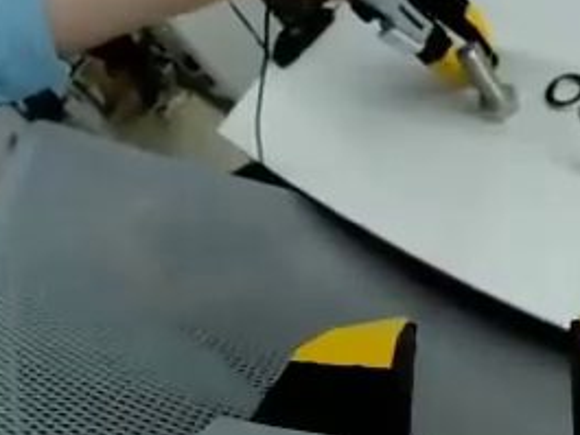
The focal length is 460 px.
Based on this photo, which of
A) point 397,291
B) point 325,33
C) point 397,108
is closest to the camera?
point 397,291

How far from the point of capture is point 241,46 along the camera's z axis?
8.175ft

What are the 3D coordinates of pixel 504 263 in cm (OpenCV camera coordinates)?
(13.1, 3.2, 26.7)

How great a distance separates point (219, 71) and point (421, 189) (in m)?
2.407

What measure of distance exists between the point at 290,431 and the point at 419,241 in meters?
0.265

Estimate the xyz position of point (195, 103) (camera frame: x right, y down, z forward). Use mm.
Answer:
(-811, -875, 3720)

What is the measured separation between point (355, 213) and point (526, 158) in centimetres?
15.1

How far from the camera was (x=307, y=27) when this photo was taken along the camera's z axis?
0.658 meters

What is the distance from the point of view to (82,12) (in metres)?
0.293

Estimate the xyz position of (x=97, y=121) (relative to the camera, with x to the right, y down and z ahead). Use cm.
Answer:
(-219.9, -88.8, 476.5)

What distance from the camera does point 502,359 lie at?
0.240 m

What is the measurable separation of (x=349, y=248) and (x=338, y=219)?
0.166 ft

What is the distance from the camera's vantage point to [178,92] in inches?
164.56

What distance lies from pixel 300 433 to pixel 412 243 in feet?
0.877

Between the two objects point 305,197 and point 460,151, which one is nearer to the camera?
point 460,151

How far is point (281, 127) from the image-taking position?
0.565 metres

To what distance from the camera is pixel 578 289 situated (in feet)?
0.733

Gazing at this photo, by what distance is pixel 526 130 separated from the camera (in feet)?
0.995

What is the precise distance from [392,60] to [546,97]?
0.689 ft

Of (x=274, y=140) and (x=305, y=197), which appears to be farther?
(x=274, y=140)

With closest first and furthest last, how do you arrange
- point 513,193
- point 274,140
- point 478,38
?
1. point 513,193
2. point 478,38
3. point 274,140

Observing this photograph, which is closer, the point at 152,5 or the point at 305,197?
the point at 152,5

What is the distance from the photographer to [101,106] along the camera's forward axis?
480.7 centimetres
